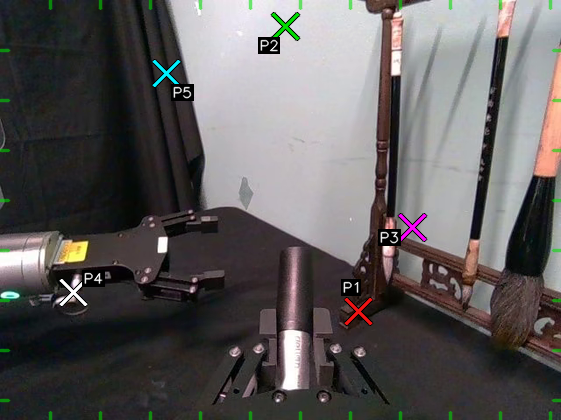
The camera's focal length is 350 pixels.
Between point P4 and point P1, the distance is 11 inches.
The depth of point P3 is 16 inches.
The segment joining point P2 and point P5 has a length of 17 inches.
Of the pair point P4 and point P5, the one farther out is point P5.
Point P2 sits 21 inches from the camera.
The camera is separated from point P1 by 15 inches.
